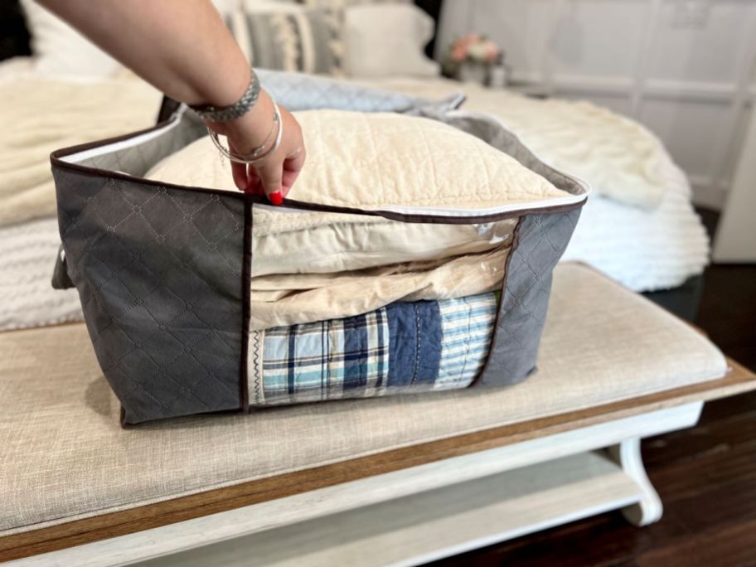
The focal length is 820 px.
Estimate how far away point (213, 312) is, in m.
0.948
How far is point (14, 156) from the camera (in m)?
1.304
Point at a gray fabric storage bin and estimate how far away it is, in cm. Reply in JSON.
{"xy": [208, 259], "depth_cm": 92.2}
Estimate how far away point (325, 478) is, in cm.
99.9
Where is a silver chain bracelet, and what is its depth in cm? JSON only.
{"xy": [258, 150], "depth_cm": 84.6}
